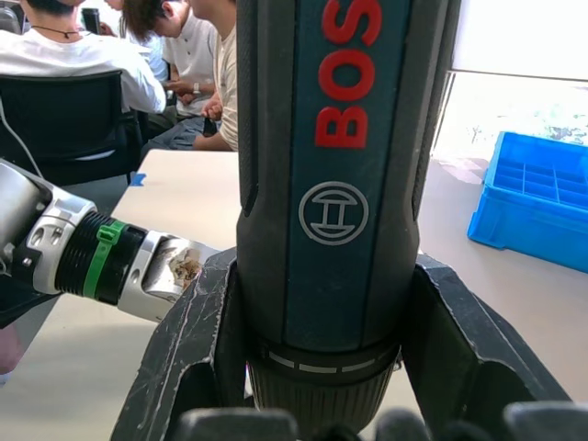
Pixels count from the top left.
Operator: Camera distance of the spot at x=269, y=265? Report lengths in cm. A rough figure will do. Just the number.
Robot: 7
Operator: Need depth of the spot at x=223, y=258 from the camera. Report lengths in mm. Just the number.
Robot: 82
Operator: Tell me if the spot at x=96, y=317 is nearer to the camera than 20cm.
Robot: no
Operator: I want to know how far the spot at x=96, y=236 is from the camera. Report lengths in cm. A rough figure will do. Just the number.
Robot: 23
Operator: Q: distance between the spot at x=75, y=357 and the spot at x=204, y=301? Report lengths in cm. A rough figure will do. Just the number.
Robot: 29
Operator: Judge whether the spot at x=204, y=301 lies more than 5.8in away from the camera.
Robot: no
